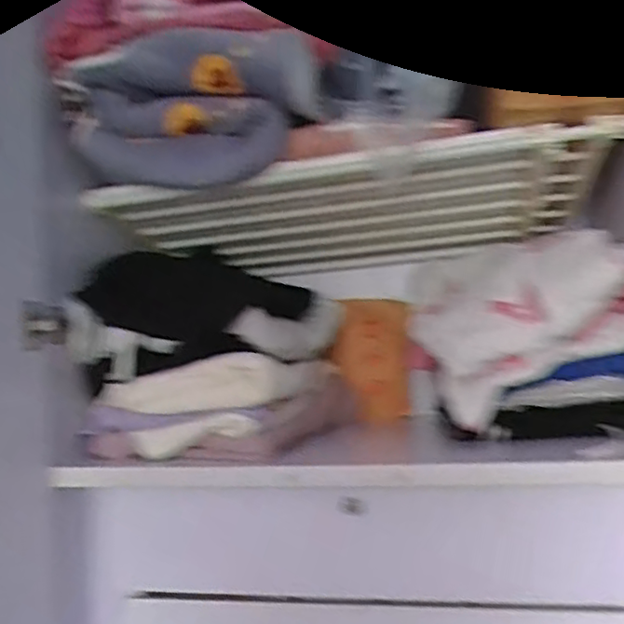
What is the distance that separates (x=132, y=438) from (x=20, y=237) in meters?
0.296

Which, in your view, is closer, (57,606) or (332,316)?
(57,606)

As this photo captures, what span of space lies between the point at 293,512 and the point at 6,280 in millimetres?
507

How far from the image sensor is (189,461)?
2.834 feet

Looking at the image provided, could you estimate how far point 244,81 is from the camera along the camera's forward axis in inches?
33.75

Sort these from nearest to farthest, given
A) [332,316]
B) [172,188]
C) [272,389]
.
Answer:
[272,389] < [172,188] < [332,316]

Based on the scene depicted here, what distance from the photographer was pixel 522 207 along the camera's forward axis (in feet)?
3.601

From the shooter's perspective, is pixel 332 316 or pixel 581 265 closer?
pixel 581 265

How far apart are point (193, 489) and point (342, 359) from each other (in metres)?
0.404

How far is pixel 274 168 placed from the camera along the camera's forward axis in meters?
0.956

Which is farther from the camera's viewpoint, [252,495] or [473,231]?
[473,231]

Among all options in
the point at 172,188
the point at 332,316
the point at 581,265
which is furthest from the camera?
the point at 332,316

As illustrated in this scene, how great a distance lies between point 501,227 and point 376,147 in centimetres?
41.2

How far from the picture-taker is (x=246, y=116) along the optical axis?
0.915 m

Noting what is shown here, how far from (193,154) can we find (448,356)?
18.49 inches

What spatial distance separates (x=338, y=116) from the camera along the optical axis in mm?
882

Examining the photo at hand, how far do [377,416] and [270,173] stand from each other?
521 mm

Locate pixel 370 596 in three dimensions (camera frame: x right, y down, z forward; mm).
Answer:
(87, 425, 959)

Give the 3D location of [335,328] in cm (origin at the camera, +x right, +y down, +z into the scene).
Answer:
(4.3, 2.9, 115.9)

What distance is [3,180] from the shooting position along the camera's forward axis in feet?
2.428

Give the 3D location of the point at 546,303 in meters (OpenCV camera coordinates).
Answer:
(0.283, -0.011, 0.775)

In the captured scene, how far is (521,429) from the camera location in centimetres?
86.5

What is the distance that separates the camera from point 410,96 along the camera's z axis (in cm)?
84.1
